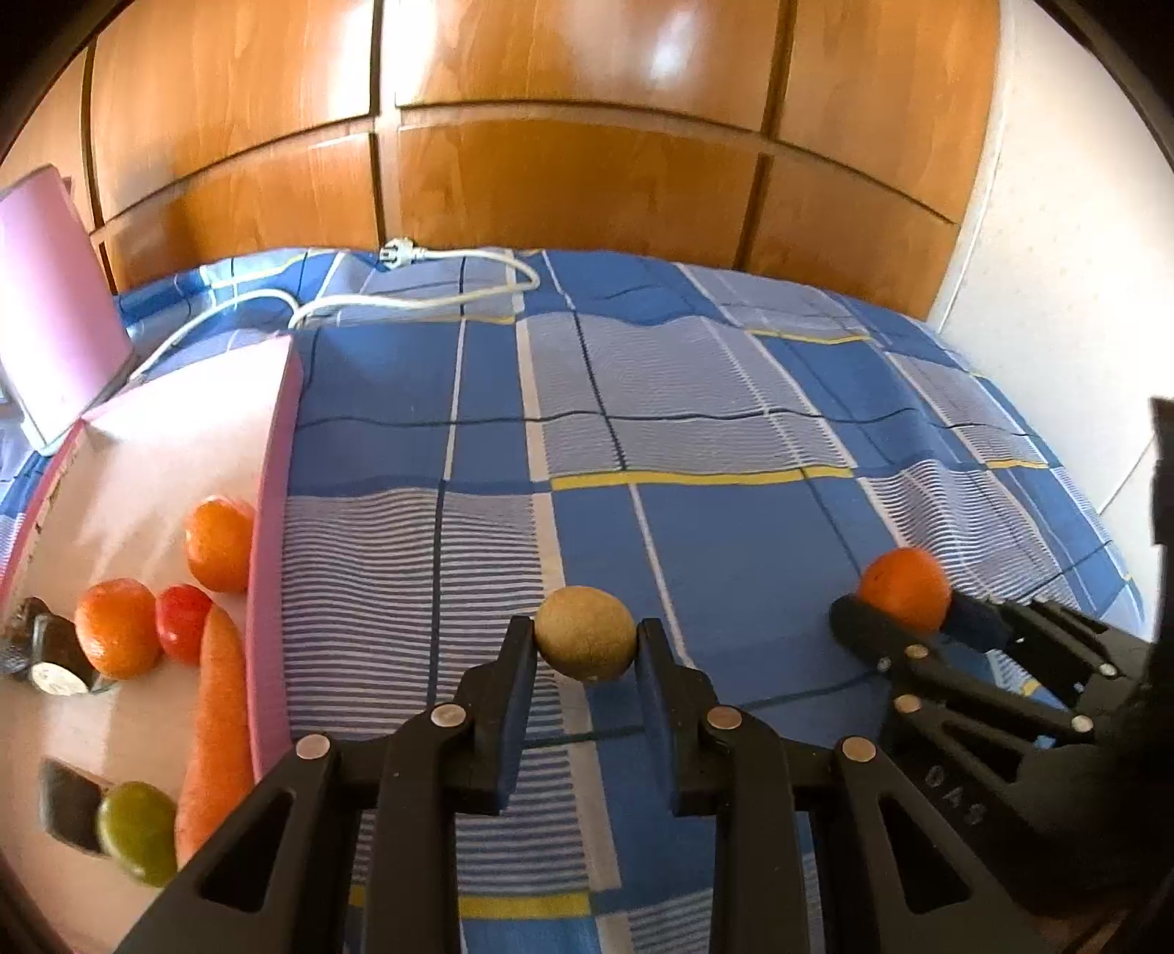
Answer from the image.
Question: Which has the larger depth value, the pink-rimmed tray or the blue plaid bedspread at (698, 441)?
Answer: The blue plaid bedspread.

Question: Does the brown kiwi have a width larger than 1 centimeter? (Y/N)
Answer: Y.

